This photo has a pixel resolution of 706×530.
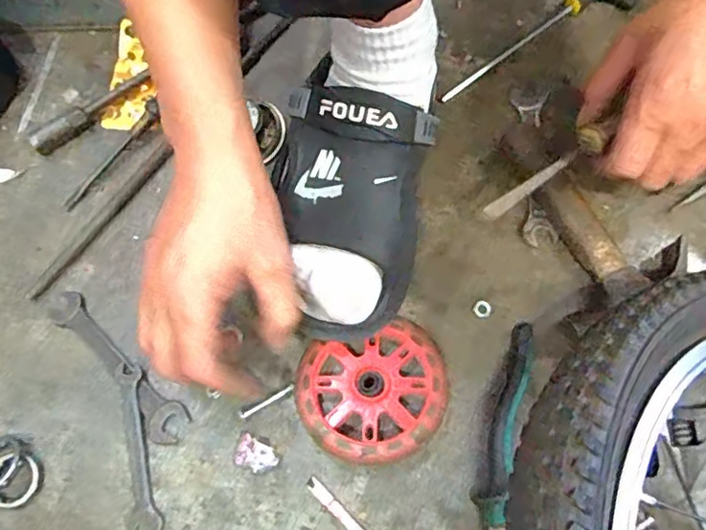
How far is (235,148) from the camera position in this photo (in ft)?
1.01

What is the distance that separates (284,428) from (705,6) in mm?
371

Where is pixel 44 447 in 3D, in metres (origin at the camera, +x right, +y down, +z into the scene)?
(-0.216, 0.128, 0.396)

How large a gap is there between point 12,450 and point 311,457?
8.13 inches

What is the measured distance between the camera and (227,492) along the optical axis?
38.6 cm

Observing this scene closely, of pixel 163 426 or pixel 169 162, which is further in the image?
pixel 169 162

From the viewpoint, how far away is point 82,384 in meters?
0.41

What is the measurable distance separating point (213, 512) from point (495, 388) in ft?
0.70

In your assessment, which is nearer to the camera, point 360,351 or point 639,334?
point 639,334

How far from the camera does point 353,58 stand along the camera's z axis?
371 mm

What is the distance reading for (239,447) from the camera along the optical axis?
1.300 ft

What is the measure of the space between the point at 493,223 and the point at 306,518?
0.846ft

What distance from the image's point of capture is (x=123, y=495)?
384mm

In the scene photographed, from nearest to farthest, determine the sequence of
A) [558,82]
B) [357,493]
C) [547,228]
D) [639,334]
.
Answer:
1. [639,334]
2. [357,493]
3. [547,228]
4. [558,82]

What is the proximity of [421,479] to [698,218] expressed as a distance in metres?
0.30

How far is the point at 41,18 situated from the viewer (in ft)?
1.69

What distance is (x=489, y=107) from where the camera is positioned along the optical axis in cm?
48.9

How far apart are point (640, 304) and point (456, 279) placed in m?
0.17

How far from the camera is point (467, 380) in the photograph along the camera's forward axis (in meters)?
0.41

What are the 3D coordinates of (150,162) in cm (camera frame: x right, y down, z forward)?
(-16.8, -8.5, 47.2)

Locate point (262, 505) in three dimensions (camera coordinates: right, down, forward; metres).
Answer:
(-0.061, 0.163, 0.383)

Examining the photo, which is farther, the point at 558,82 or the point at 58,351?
the point at 558,82

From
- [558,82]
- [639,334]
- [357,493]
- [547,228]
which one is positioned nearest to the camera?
[639,334]
